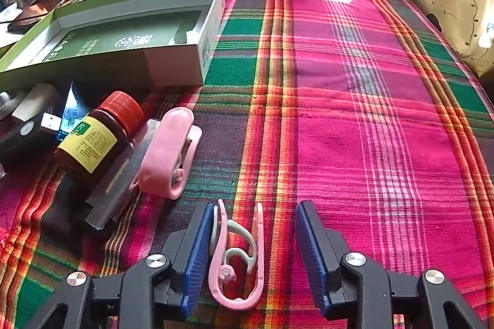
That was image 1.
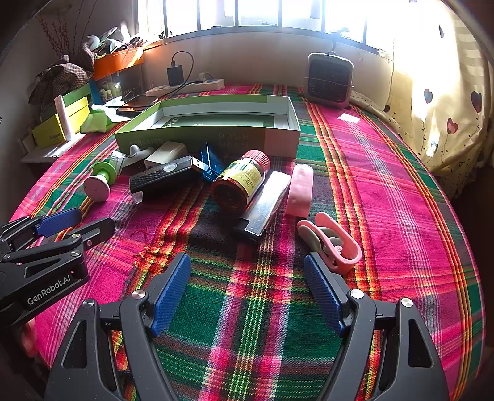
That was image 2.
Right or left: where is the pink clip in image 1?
left
